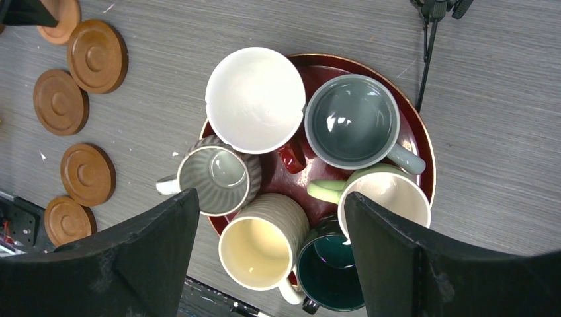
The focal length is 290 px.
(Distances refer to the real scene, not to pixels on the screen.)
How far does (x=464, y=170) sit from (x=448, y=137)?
0.043 metres

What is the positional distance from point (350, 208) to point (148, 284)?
9.2 cm

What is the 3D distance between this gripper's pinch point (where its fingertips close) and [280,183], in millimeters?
246

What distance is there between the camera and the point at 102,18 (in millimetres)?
434

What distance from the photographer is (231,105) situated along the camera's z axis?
327 mm

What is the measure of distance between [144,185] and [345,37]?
373mm

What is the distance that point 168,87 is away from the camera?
422mm

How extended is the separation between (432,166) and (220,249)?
0.851ft

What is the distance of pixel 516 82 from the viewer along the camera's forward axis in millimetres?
307

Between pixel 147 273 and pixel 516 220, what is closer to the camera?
pixel 147 273

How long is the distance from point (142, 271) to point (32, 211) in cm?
62.3

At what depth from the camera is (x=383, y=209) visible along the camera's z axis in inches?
4.48

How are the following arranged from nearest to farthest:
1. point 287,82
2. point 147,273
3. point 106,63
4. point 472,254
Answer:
point 472,254
point 147,273
point 287,82
point 106,63

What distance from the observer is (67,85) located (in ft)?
1.520

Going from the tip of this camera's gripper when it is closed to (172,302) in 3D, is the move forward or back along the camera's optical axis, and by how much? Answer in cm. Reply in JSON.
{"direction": "back", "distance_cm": 3.7}

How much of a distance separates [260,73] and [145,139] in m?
0.238

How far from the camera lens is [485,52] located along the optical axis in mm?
310

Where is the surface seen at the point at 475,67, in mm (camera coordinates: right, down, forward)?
(220, -105, 315)

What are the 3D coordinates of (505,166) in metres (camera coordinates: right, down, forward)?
(0.260, 0.005, 0.321)

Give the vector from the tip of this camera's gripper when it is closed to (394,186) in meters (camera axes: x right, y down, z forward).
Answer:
(0.113, 0.005, 0.117)

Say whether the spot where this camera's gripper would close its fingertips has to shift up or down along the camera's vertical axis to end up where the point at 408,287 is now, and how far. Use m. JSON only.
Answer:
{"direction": "down", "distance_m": 0.017}

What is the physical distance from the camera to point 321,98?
0.293 metres

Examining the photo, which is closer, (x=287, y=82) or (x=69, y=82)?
(x=287, y=82)

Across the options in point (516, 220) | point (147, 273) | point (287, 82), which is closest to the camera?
point (147, 273)

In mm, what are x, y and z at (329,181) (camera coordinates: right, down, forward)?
(56, 21, 307)

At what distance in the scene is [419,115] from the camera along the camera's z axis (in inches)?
13.27

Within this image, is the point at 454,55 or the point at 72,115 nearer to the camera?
the point at 454,55
